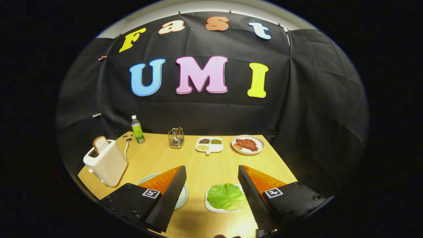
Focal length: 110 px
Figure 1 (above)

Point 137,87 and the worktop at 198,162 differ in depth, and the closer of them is the worktop at 198,162.
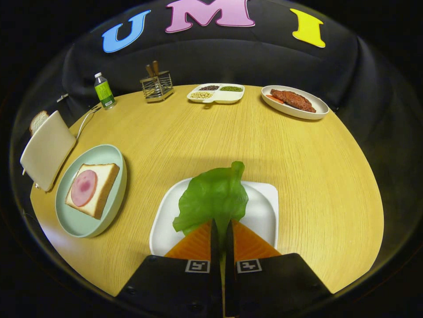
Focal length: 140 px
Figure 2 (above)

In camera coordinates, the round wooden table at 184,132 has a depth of 29 centimeters.
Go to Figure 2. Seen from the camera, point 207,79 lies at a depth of 55 centimeters.
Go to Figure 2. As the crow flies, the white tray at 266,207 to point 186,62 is 66 centimeters.
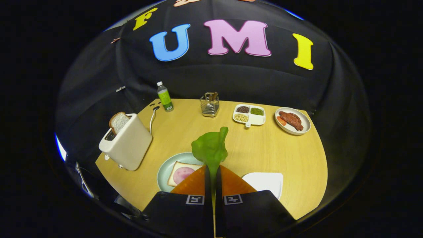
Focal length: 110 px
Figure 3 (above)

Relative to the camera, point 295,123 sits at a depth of 40 centimeters.
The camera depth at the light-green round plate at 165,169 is 31 centimeters.
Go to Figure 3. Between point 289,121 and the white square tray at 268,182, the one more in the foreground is the white square tray at 268,182.
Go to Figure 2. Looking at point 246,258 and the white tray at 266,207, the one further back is the white tray at 266,207.
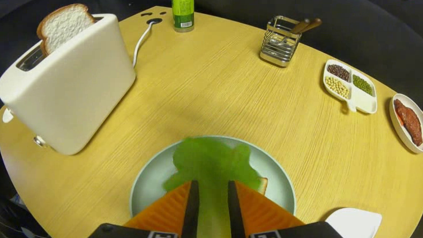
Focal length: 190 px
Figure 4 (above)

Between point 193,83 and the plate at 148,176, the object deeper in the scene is point 193,83.
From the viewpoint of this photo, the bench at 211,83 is 37 centimeters away.
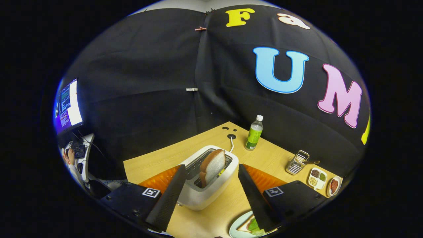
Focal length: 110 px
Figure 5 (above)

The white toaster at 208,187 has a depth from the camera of 20 centimeters.
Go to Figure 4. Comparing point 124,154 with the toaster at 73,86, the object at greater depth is point 124,154.
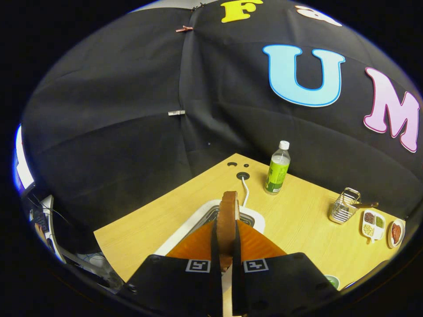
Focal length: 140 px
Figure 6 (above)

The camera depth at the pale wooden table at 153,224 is 39 centimeters.
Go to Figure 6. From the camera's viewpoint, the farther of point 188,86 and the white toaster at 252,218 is point 188,86.
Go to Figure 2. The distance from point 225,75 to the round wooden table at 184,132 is 43 centimeters.
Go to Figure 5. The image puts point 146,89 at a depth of 66 centimeters.
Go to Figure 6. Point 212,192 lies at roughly 52 centimeters from the camera.
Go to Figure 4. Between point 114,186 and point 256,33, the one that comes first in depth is point 114,186.
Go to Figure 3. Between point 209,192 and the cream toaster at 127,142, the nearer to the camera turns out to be point 209,192.
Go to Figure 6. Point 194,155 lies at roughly 103 centimeters from the camera.
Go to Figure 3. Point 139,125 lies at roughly 37 centimeters from the camera.
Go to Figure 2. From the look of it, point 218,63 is 48 centimeters from the camera.
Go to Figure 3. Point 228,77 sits 61 centimeters from the camera.
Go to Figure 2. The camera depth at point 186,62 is 48 centimeters.
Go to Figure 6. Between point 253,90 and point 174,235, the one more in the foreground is point 174,235.
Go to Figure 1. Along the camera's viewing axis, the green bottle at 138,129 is 59 centimeters out.
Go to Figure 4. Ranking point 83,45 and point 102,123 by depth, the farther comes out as point 102,123.
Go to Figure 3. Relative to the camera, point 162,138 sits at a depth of 47 centimeters.
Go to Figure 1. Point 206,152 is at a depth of 55 centimeters.
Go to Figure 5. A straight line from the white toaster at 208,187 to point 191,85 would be 95 centimeters long.
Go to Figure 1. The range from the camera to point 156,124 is 81 centimeters.
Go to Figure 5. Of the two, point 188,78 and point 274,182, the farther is point 188,78.
